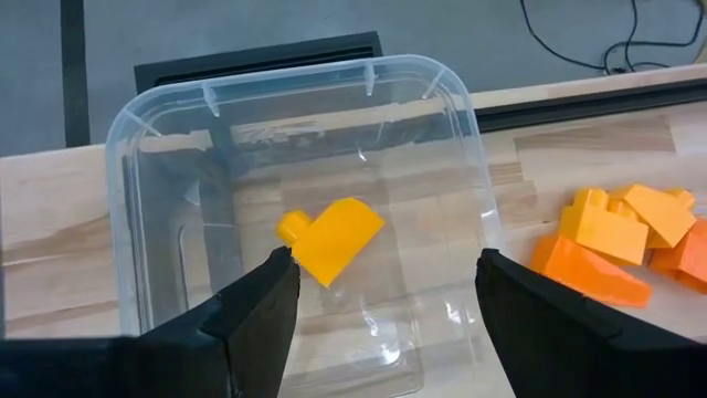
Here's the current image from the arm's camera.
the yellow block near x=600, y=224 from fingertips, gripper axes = right: 206 millimeters, then down: 71 millimeters, then forward: 194 millimeters
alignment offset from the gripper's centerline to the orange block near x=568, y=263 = right: 172 millimeters, then down: 99 millimeters
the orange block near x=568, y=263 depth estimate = 307 millimeters
